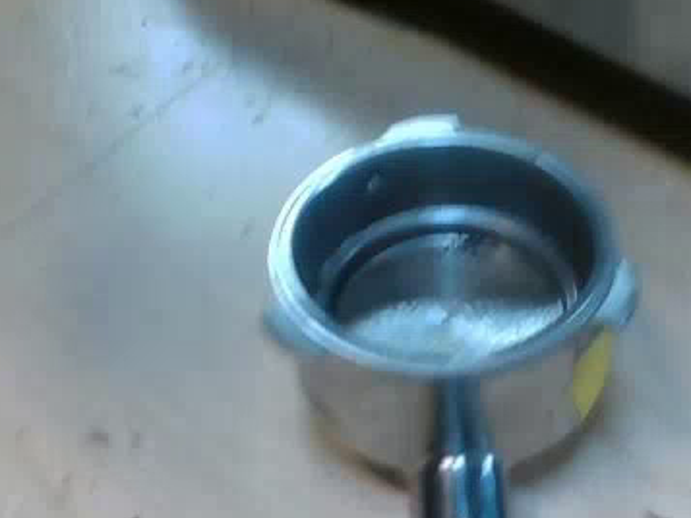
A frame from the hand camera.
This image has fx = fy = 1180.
the surface at 606,439 depth	22.3 centimeters
deeper object, the surface at 457,319 vs the surface at 4,70	The surface at 4,70
the surface at 440,105 camera distance	28.6 centimeters
lens-to-surface at 409,12 distance	31.0 centimeters
Euclidean the surface at 606,439–the surface at 409,12	13.5 centimeters
camera distance difference the surface at 657,165 vs the surface at 494,329	4.8 centimeters
